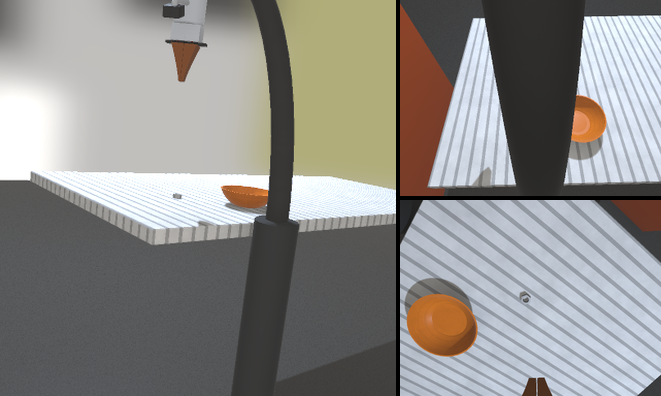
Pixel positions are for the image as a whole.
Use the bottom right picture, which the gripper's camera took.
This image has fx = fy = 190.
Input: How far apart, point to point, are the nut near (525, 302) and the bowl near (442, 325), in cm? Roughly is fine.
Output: Approximately 19 cm.
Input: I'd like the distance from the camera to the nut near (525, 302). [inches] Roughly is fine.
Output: Maybe 16 in.
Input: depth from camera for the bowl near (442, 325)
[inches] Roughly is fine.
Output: Maybe 17 in.
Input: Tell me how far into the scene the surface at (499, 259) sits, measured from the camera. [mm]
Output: The surface at (499, 259) sits about 398 mm away.
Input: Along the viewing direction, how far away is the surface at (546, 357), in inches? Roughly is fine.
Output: The camera is 18 in from the surface at (546, 357).
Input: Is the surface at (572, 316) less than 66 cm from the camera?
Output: yes
